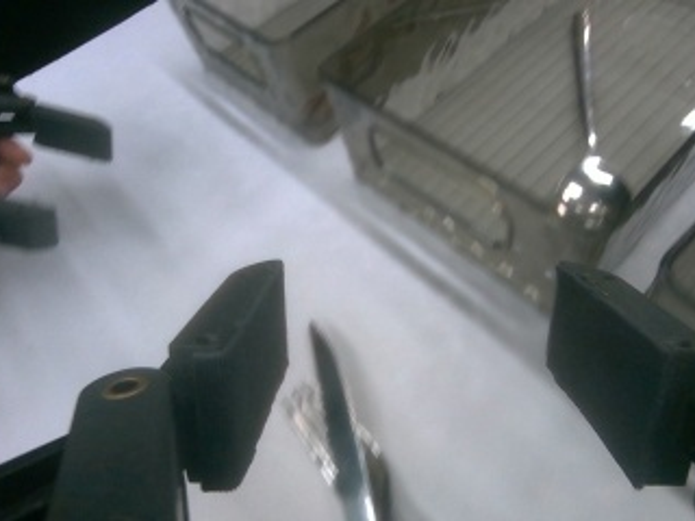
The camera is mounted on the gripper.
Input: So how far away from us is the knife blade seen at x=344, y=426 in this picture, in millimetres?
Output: 200 mm
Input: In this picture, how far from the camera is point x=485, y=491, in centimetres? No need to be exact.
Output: 19 cm
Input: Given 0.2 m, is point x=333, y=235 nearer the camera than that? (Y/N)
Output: N
